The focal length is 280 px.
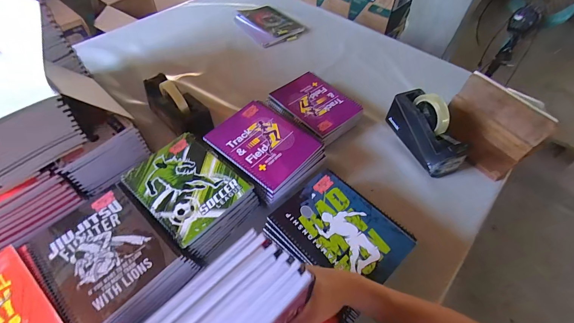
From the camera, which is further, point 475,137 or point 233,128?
point 475,137

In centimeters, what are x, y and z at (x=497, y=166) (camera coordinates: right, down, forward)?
(50.3, 1.3, 66.8)

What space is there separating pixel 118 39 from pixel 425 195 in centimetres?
99.6

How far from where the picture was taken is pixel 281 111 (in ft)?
2.280

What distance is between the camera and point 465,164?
63.7 cm

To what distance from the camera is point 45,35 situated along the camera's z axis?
1.850ft

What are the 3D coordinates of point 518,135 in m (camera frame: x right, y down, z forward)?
(0.522, -0.058, 0.629)

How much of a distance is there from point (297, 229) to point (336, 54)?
2.181 ft

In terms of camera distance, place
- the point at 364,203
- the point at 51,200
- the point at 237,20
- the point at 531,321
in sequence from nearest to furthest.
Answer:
the point at 364,203
the point at 51,200
the point at 237,20
the point at 531,321

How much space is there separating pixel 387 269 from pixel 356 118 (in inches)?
15.05

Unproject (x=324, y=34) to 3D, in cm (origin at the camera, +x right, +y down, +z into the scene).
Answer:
(12.6, -42.7, 94.1)

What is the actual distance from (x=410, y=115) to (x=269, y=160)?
351mm

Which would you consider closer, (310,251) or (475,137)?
(310,251)

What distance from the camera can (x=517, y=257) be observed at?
125.8 cm

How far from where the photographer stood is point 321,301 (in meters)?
0.313

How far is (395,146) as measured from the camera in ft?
2.246

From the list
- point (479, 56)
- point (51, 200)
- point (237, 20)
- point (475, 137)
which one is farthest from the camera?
point (479, 56)

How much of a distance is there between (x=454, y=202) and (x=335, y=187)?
0.303 meters

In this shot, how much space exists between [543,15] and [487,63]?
0.279 meters

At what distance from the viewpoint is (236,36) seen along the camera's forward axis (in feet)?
3.143

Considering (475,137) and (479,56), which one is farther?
(479,56)

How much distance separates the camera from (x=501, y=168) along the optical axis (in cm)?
65.7

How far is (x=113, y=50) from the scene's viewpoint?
0.861 metres
